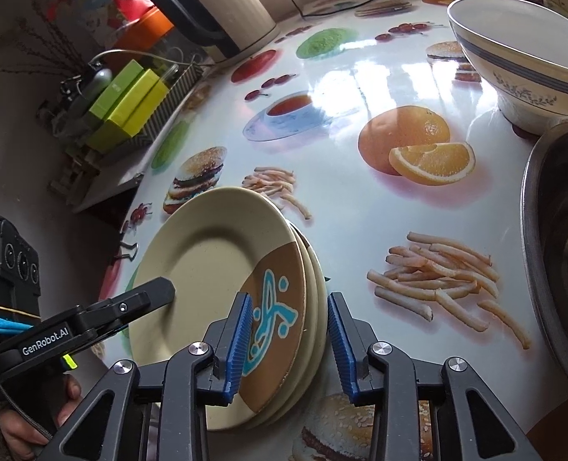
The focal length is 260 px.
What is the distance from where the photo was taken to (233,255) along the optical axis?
0.484ft

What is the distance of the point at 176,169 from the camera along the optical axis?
0.300 metres

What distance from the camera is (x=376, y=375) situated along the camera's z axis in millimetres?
68

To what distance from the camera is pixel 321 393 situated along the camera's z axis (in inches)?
4.33

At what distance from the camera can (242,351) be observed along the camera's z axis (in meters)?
0.088

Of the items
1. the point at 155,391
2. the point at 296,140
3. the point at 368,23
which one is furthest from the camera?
the point at 368,23

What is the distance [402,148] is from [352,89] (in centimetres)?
8.9

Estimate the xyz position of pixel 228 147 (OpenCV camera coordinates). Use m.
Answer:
(-0.057, -0.087, 0.253)

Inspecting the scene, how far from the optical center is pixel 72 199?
2.190 feet

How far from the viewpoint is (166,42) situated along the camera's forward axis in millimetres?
447

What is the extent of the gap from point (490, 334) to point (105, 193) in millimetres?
685

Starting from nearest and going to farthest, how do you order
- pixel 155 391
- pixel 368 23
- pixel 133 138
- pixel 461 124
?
pixel 155 391 < pixel 461 124 < pixel 368 23 < pixel 133 138

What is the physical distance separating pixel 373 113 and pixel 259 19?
344 millimetres

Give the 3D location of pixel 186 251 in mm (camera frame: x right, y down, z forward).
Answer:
(-69, 15, 172)

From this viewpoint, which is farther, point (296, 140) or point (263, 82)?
point (263, 82)

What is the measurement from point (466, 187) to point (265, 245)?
11.5 cm

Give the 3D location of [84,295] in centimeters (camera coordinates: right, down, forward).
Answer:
(-83.6, 27.2, 81.4)

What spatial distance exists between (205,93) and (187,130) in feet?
0.327

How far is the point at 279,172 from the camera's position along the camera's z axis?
0.194 metres

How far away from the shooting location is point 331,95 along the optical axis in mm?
207

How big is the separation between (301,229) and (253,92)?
21.6 cm

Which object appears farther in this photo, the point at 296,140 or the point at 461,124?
the point at 296,140
